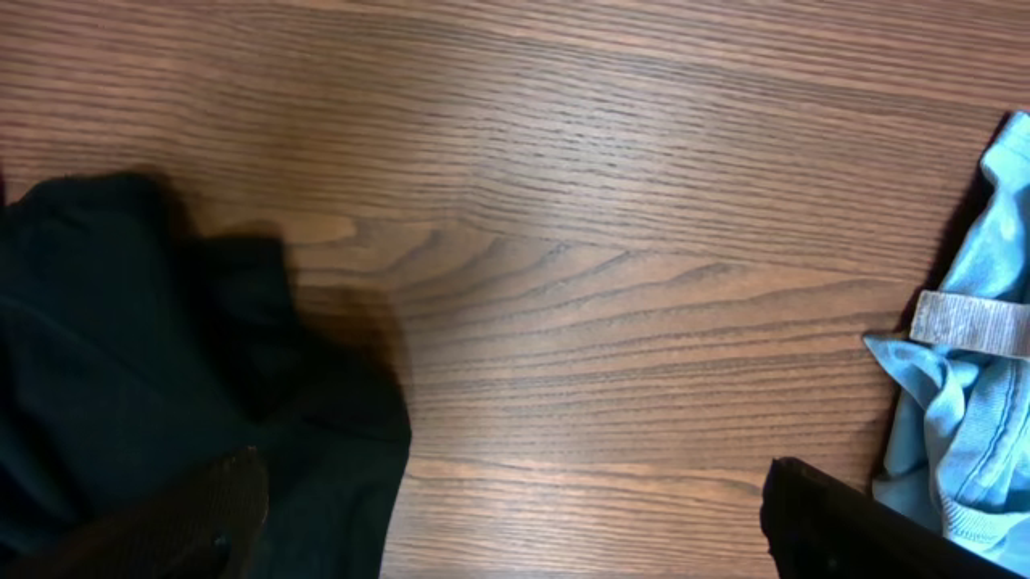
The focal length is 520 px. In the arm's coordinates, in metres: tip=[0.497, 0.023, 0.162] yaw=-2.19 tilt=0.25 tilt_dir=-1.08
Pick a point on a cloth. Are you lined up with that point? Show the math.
Cloth: pixel (166, 367)
Going straight down, the gripper lands at: (476, 280)
Gap right in the picture: about -0.137 m
Gap up in the picture: about -0.032 m
Picture right, in the arm's axes = (cos(yaw), sin(yaw)) = (cos(-2.19), sin(-2.19)) = (-0.580, -0.814)
Picture up, in the arm's axes = (-sin(yaw), cos(yaw)) = (0.814, -0.580)
Move = gap right * picture right + gap up * picture up = -0.137 * (-0.580, -0.814) + (-0.032) * (0.814, -0.580) = (0.053, 0.130) m
New position = tip + move = (0.497, 0.023) + (0.053, 0.130) = (0.550, 0.153) m
Distance to move = sqrt(0.053^2 + 0.130^2) = 0.140 m
Lined up (within 0.02 m)? 0.140 >= 0.02, so no
